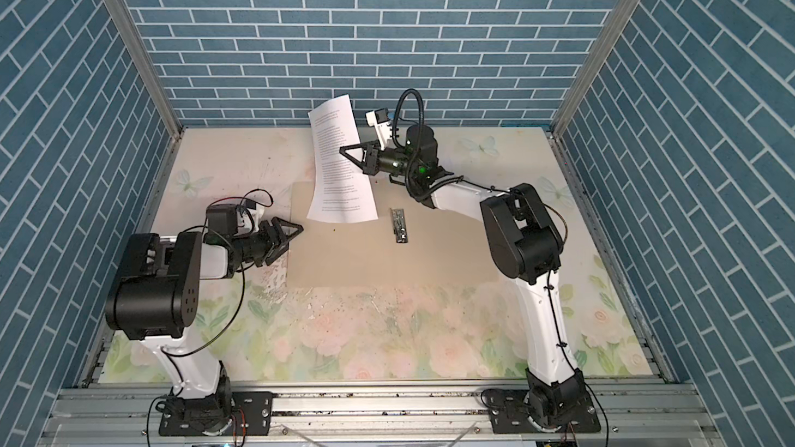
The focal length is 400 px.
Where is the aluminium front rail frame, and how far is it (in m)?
(317, 435), 0.740 m
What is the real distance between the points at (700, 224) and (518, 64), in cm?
55.6
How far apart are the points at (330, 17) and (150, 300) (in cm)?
76.2
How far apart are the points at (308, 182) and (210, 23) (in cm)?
47.9
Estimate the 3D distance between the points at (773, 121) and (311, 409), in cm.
92.5
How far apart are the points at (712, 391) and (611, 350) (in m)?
0.162
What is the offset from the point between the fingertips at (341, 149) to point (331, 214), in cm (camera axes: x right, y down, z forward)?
-2.7, 16.2, 6.9
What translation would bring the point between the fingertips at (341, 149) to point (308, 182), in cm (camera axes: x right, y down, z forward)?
-9.5, 8.5, 16.4
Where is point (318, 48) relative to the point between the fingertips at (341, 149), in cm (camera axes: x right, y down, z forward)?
-6.4, -27.3, 11.7
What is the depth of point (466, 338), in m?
0.847
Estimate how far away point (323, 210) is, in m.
1.043
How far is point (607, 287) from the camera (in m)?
0.923
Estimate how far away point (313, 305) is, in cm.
88.9
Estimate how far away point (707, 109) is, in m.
0.757
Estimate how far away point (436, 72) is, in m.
1.121
